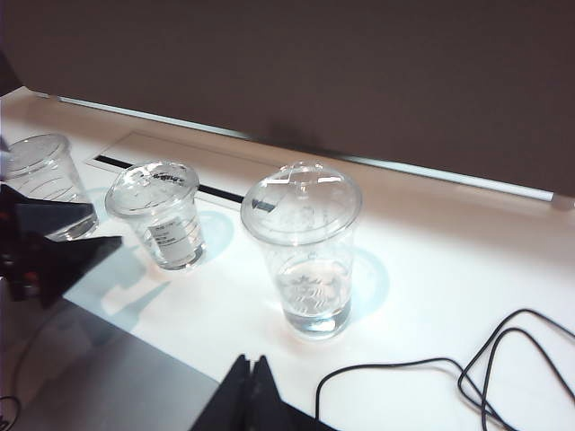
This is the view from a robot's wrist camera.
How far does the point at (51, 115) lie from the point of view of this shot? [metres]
0.887
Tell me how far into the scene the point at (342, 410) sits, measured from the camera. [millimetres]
334
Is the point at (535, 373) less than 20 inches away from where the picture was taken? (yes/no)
Yes.
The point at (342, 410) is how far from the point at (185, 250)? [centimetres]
24.2
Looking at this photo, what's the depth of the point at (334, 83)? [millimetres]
509
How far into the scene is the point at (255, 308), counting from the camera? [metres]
0.424
